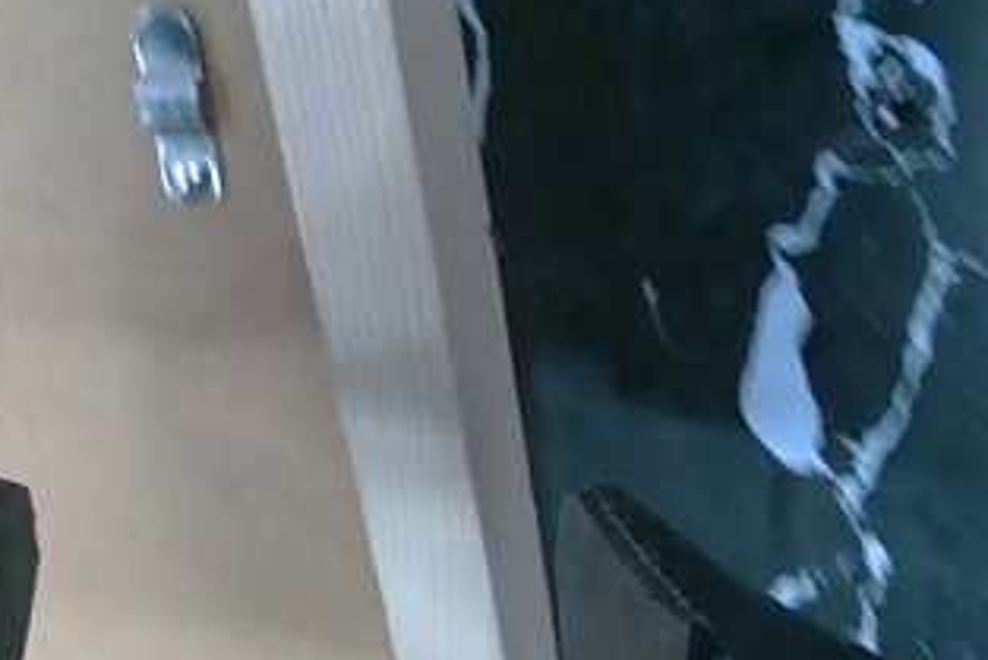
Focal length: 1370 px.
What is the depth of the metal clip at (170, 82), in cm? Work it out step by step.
Real span ≈ 2.5 cm
Opposite edges: (157, 3), (191, 206)
Span in pixels = sqrt((191 - 157)^2 + (206 - 3)^2) = 206 px
Depth = focal length * real span / span in pixels = 1370 * 2.5 / 206 = 16.6 cm
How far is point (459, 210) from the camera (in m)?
0.152
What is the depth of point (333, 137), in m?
0.146
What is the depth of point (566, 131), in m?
0.154
